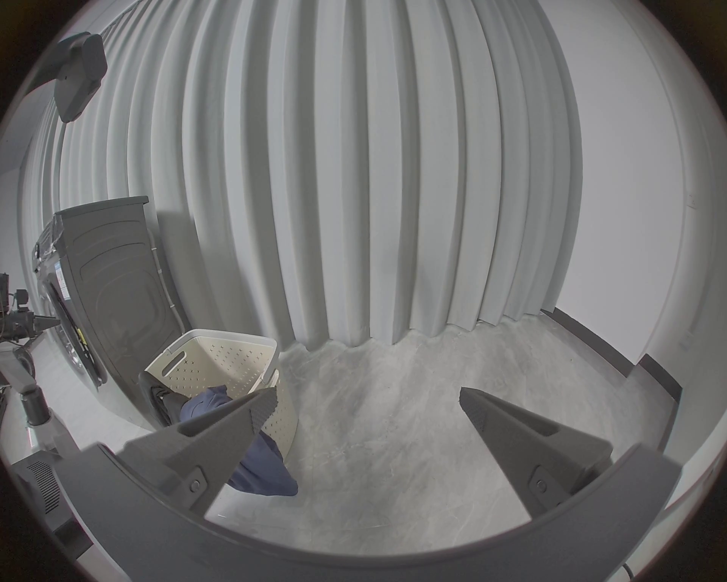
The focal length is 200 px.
Question: How far does point x=433, y=348 lie from the point of view of this shot (centimeters)?
Answer: 95.3

Question: Camera distance of point x=385, y=210 (centimeters)?
Answer: 73.4

Question: Am I right that point x=399, y=446 is closer to the camera than point x=482, y=218, or not? (yes/no)
Answer: Yes.

